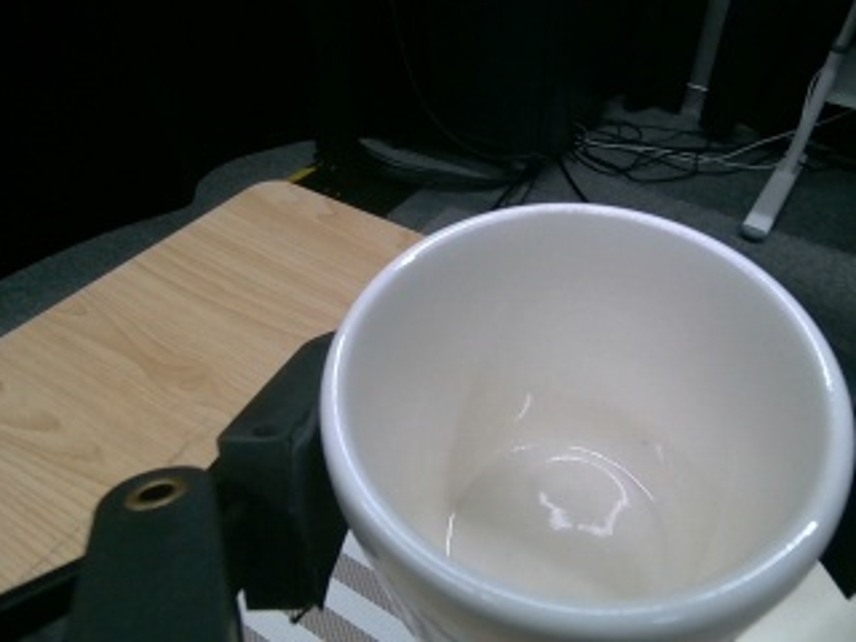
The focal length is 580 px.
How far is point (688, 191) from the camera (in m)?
1.738
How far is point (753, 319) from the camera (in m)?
0.088
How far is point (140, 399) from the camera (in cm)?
32.9
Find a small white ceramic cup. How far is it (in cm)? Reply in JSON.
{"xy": [587, 407], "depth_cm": 11.5}
